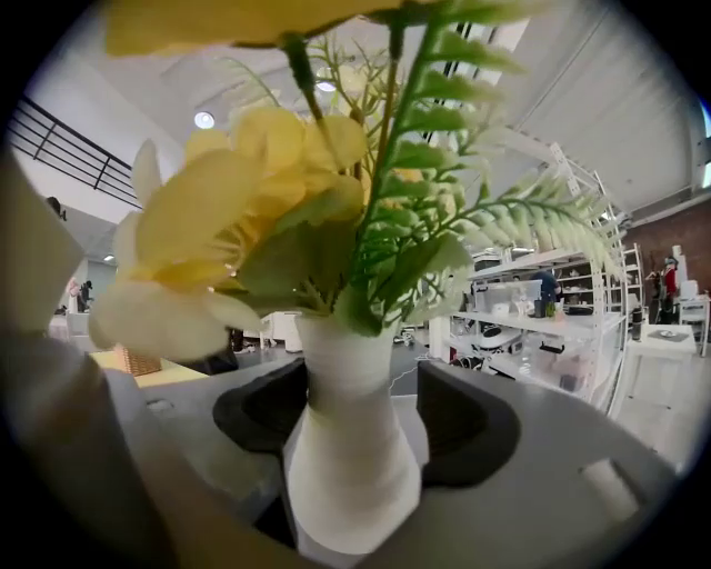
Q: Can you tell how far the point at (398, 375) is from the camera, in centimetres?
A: Depth: 188.6 cm.
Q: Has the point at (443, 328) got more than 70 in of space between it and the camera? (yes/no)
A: yes
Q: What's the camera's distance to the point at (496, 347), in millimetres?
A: The point at (496, 347) sits about 1222 mm away.
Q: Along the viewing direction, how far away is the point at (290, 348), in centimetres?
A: The camera is 280.9 cm from the point at (290, 348).
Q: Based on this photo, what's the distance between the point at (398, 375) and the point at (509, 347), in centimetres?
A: That's roughly 126.6 cm.
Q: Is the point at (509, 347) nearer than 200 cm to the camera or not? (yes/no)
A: yes
